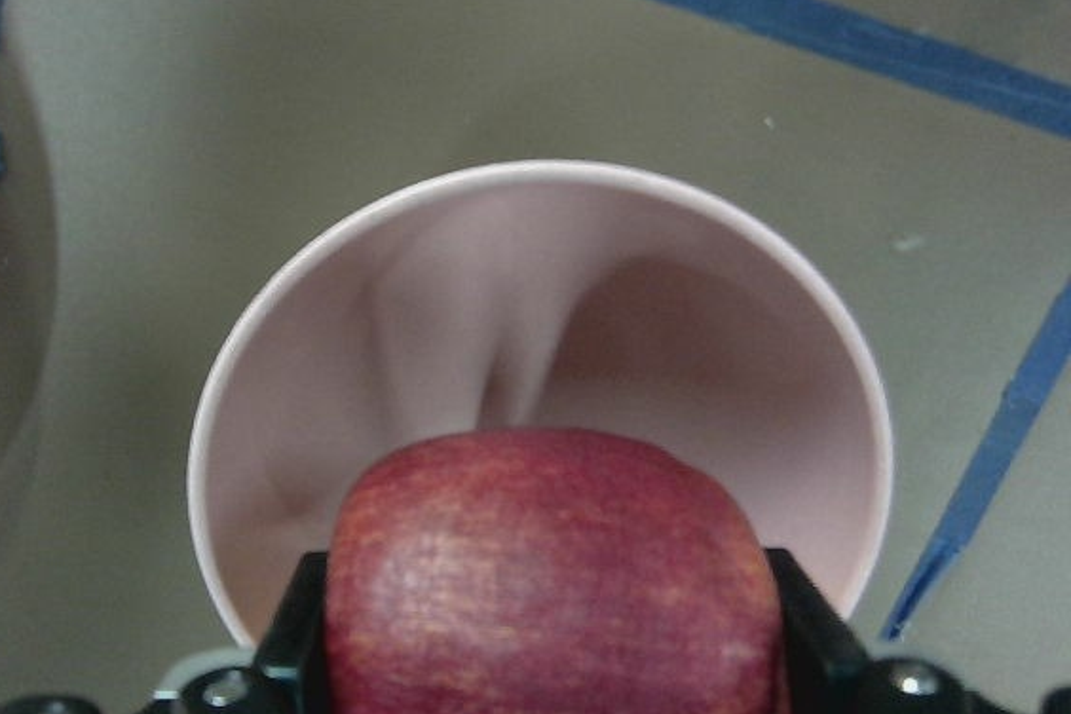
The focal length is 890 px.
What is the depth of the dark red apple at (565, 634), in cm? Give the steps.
True span: about 6.6 cm
Edges: (323, 634), (783, 634)
Span in pixels = 783 - 323 = 460 px
Depth = focal length * true span / span in pixels = 890 * 6.6 / 460 = 12.8 cm
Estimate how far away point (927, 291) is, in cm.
19.8
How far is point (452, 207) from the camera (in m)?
0.187
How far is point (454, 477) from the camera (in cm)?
13.4
